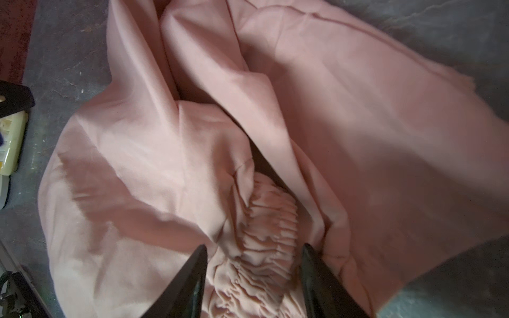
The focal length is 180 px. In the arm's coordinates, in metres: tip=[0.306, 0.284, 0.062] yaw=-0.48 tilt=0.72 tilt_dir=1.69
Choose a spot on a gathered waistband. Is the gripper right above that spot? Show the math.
Gathered waistband: pixel (270, 234)
Where the gripper would land: (250, 255)
Gap right in the picture ≈ 0.009 m
Gap up in the picture ≈ 0.010 m
Picture right, in the arm's axes = (cos(yaw), sin(yaw)) = (cos(-0.48), sin(-0.48)) = (0.887, -0.462)
Picture up, in the arm's axes = (-sin(yaw), cos(yaw)) = (0.462, 0.887)
Move = gap right × picture right + gap up × picture up = 0.009 × (0.887, -0.462) + 0.010 × (0.462, 0.887) = (0.013, 0.005) m
New position = tip + move = (0.306, 0.284) + (0.013, 0.005) = (0.319, 0.289) m
Distance to move = √(0.013² + 0.005²) = 0.014 m
Lined up (within 0.02 m)? 0.014 < 0.02, so yes
